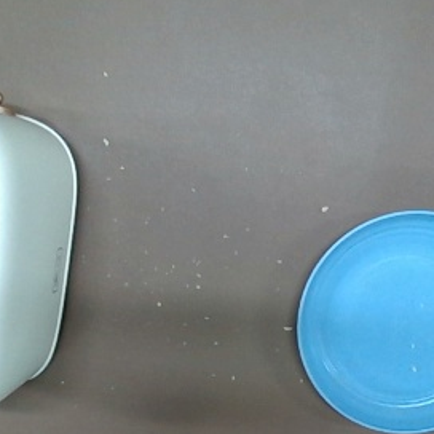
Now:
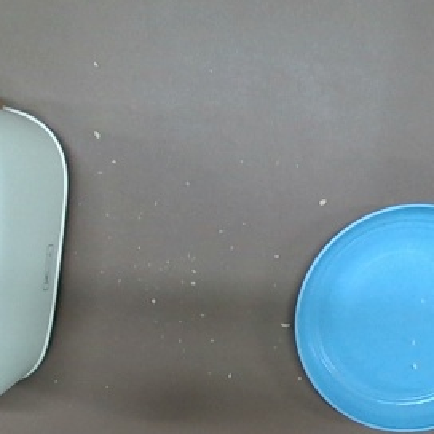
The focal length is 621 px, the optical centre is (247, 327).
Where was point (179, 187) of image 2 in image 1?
[185, 193]
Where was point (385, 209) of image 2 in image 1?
[385, 216]
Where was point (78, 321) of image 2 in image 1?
[86, 323]
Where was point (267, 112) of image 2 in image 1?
[271, 121]
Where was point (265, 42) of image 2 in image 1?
[270, 53]
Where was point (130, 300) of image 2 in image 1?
[136, 303]
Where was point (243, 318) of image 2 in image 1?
[246, 321]
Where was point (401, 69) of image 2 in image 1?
[401, 80]
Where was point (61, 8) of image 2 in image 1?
[72, 20]
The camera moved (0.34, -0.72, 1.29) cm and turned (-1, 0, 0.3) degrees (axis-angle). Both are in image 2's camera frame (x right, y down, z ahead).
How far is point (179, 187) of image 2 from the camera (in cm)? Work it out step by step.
Match in image 1: (185, 193)
Lens distortion: small
With the camera's turn undone = (185, 193) rotated by (1, 0, -0.3) degrees = (184, 182)
Disparity in x = 184 − 179 = 5 px, too small to triangulate
Depth by eye ≈ 52.1 cm
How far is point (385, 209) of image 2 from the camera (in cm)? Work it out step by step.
Match in image 1: (385, 216)
Lens distortion: small
With the camera's turn undone = (385, 216) rotated by (1, 0, -0.3) degrees = (385, 204)
Disparity in y = 204 − 209 = -5 px, too small to triangulate
Depth by eye ≈ 49.9 cm
